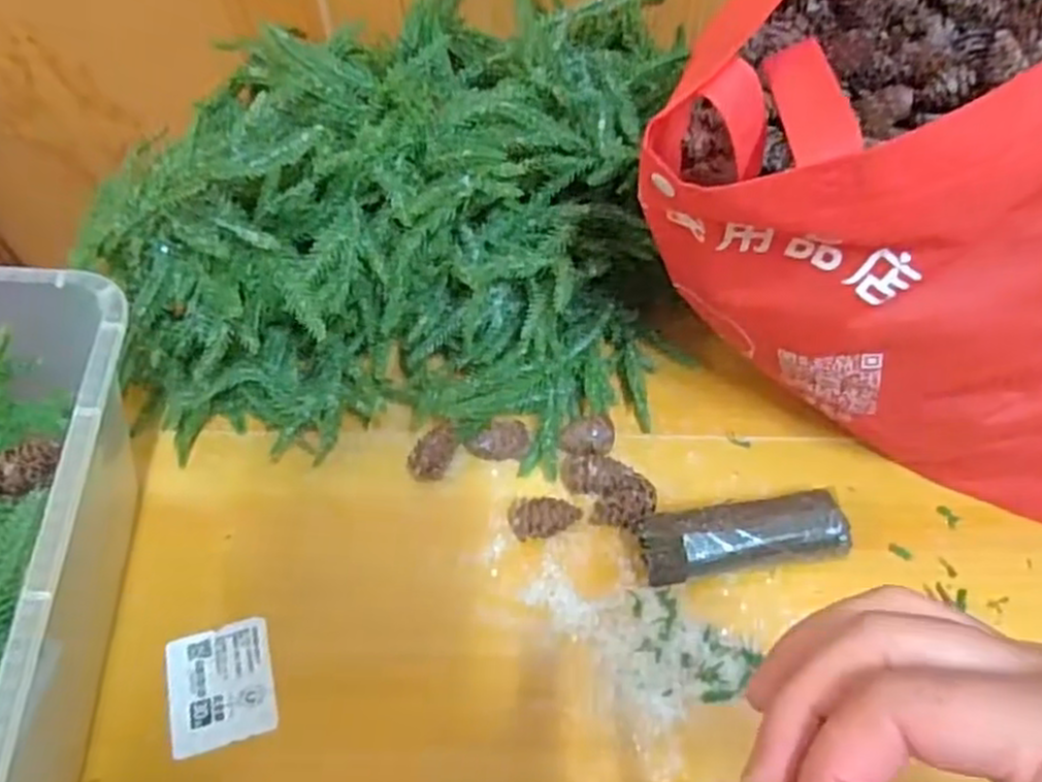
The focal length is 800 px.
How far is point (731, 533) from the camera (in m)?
0.403
